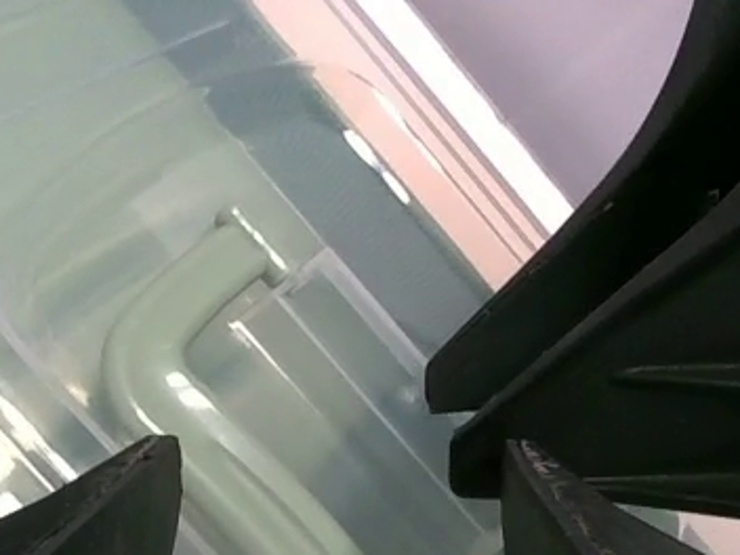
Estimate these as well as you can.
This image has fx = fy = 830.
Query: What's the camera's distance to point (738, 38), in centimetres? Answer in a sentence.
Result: In this image, the depth of point (738, 38) is roughly 17.4 centimetres.
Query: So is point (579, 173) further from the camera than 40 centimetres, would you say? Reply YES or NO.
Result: YES
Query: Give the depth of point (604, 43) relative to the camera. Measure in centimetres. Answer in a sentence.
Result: The range from the camera to point (604, 43) is 64.2 centimetres.
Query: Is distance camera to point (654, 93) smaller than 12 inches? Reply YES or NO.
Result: NO
